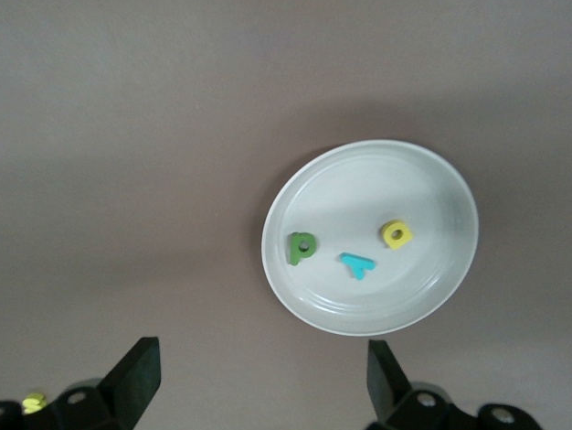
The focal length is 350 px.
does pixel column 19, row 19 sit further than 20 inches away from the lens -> No
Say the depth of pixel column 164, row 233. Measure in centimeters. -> 34.2 centimeters
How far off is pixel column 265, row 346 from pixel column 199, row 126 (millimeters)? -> 245 millimeters
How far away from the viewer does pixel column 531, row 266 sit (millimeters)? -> 360 millimeters
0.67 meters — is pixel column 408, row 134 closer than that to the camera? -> Yes
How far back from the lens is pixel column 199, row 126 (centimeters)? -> 30.6 centimeters
